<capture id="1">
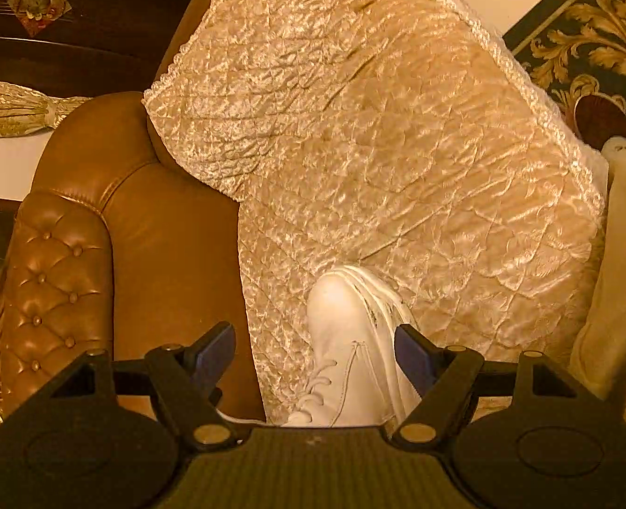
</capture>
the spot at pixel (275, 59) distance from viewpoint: 48.0cm
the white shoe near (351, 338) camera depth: 28.8cm
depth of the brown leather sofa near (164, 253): 62.3cm
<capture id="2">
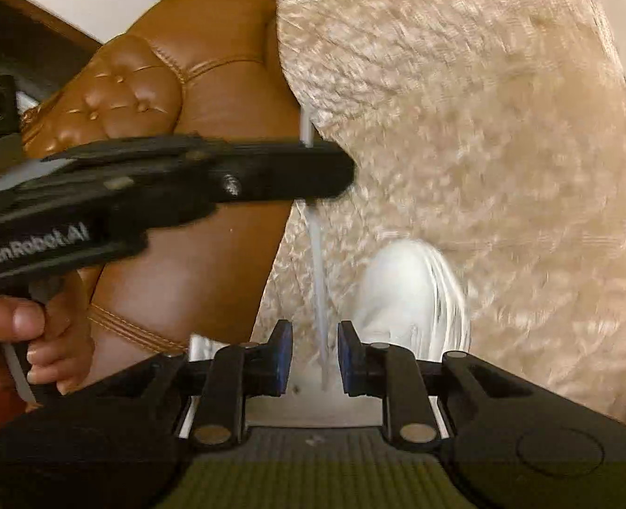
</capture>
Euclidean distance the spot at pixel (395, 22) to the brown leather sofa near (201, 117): 38.5cm
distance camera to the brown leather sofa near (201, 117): 60.1cm
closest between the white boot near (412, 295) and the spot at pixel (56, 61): The white boot near (412, 295)
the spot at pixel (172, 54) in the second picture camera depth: 60.6cm
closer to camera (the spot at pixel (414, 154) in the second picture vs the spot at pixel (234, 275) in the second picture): The spot at pixel (414, 154) in the second picture
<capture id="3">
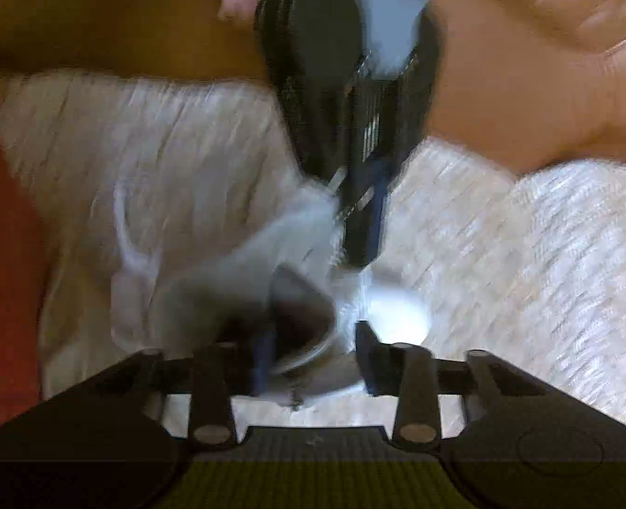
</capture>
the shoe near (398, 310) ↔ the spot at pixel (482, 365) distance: 24.1cm
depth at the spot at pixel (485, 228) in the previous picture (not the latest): 29.5cm
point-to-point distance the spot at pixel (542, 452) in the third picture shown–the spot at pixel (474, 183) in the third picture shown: 51.8cm
